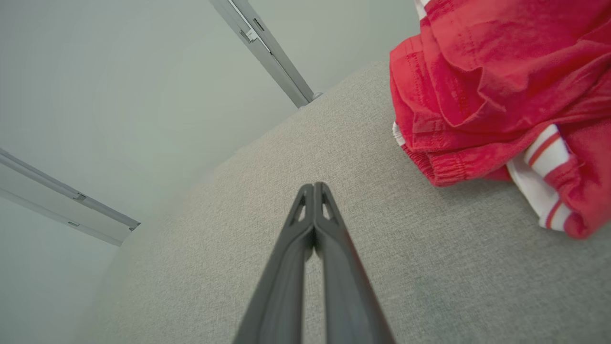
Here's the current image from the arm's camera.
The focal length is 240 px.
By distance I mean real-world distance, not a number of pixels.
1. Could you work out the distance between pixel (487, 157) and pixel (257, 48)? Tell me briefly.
Close to 62.4 cm.
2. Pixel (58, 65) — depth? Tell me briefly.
About 57.8 cm from the camera.
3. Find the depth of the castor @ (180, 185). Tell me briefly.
I can't spot any castor.
